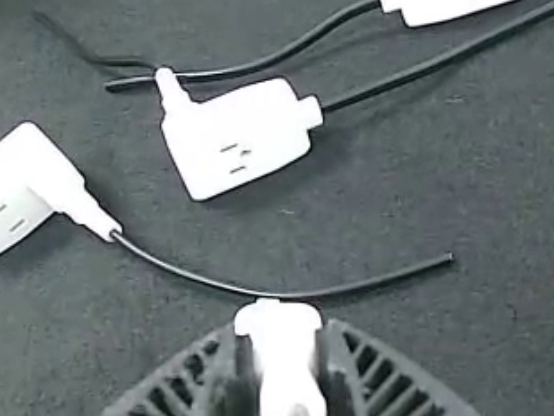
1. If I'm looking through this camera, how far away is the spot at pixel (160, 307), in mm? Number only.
283
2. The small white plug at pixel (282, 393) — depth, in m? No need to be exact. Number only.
0.12
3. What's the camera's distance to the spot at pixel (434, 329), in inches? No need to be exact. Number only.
10
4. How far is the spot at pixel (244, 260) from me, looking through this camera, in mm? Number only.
284
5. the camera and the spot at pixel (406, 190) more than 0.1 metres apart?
yes
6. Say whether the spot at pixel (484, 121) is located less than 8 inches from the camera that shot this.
no
